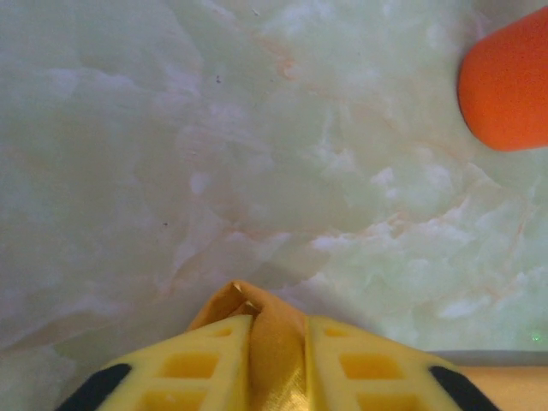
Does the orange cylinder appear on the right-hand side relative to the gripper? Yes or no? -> yes
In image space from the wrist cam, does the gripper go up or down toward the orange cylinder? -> I'd say up.
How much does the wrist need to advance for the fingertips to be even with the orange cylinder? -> Estimated 6.6 centimetres.
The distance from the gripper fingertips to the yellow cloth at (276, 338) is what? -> Approximately 1.2 centimetres.
